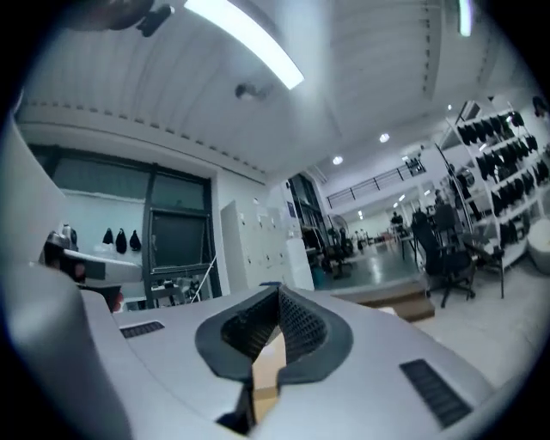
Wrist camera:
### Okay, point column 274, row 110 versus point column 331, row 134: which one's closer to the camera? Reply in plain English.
The nearer one is point column 274, row 110.

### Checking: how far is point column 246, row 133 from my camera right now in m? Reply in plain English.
Roughly 2.12 metres.

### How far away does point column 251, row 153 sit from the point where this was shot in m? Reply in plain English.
Roughly 2.64 metres from the viewpoint.

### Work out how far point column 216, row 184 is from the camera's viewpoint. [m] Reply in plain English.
Point column 216, row 184 sits about 2.36 metres away.

